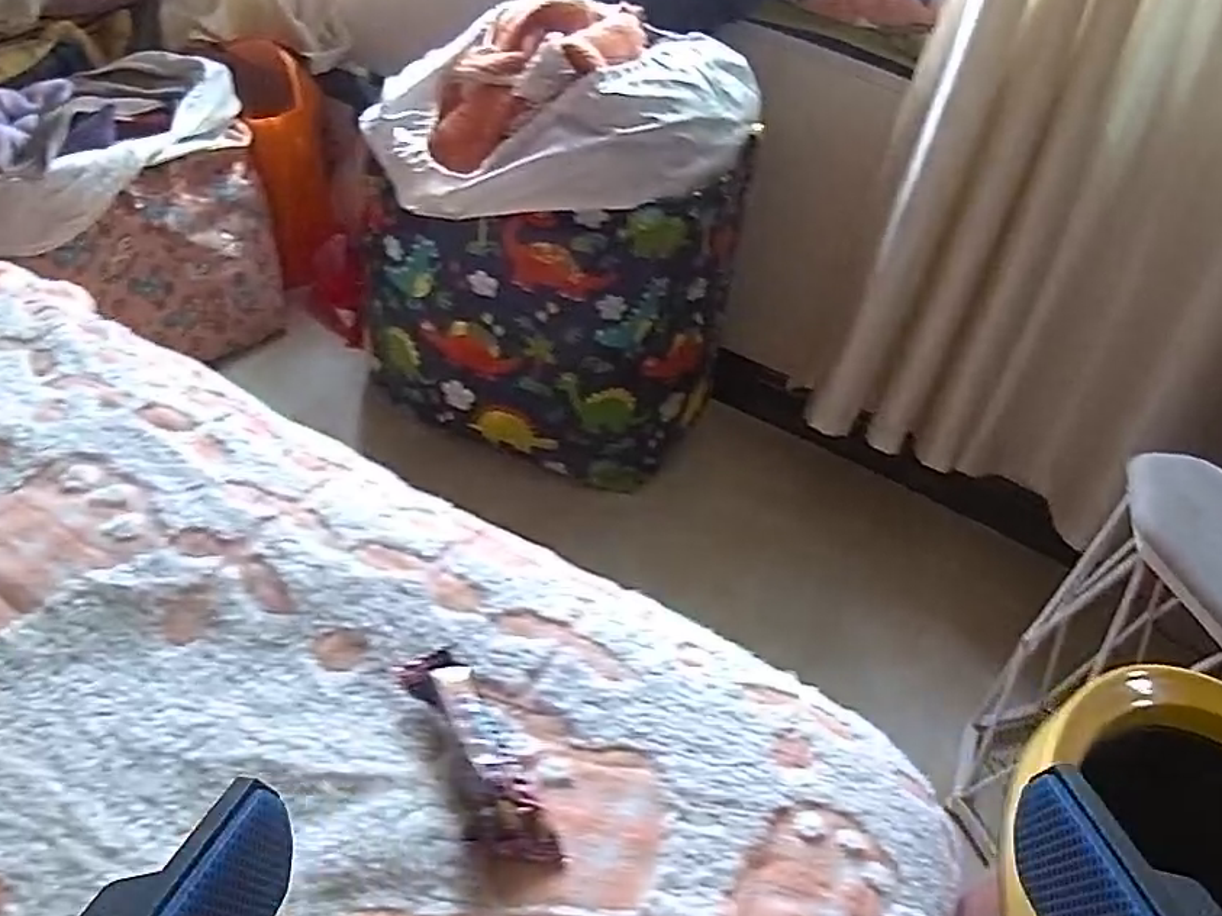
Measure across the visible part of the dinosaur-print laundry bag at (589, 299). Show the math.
Physical size ≈ 49.1 cm
Opposite edges: (369, 259), (720, 324)
Size in pixels = √((720 - 369)² + (324 - 259)²) = 357 px
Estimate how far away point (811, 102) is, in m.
1.196
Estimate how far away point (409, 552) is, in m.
0.329
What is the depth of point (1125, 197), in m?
1.032
